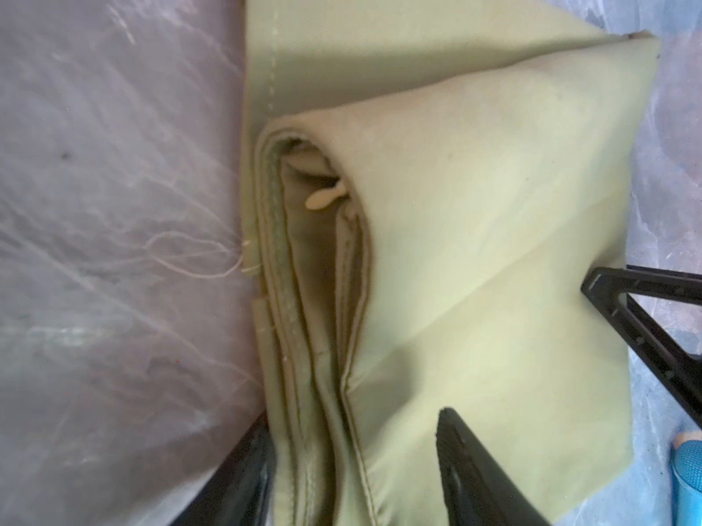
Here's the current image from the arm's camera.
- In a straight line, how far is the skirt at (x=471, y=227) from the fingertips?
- Approximately 2.7 inches
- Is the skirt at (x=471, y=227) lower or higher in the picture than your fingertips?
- Higher
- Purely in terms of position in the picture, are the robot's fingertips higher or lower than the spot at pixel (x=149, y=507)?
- Higher
